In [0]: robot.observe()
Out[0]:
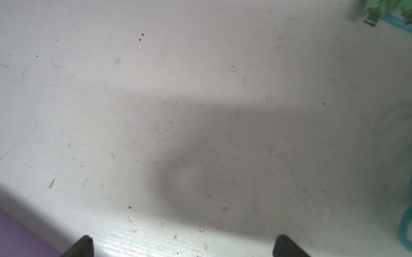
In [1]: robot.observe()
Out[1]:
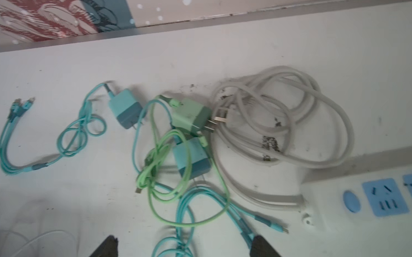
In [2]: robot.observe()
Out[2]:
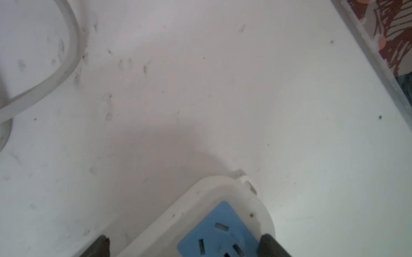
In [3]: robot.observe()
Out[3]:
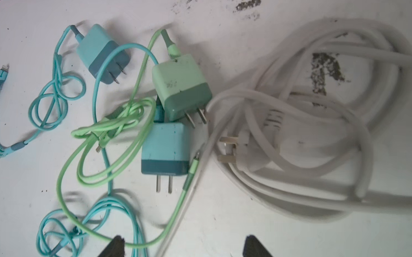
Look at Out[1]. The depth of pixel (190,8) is 0.370 m.
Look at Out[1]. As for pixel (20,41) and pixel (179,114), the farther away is pixel (20,41).
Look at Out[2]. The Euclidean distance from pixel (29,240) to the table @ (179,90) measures 0.119 m.
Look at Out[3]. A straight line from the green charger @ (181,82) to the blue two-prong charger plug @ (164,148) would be 0.056 m long.
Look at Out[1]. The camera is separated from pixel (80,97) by 0.313 m.
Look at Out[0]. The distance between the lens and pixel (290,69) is 0.143 m.
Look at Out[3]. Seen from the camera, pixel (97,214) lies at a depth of 0.196 m.
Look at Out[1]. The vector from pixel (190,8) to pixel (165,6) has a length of 0.049 m.
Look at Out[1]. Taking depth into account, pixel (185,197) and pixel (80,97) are 0.252 m apart.
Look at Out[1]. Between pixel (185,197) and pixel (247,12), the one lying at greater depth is pixel (247,12).
